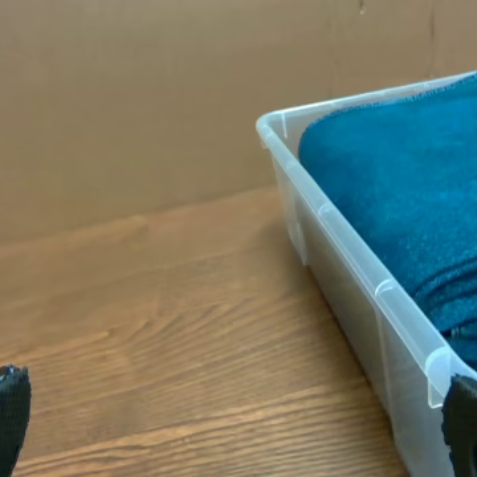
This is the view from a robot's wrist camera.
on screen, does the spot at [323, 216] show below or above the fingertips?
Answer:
above
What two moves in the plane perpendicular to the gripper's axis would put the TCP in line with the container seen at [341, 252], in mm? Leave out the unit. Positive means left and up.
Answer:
[-54, -30]
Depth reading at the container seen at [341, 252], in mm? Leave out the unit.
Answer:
220
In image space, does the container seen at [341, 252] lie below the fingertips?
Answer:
no
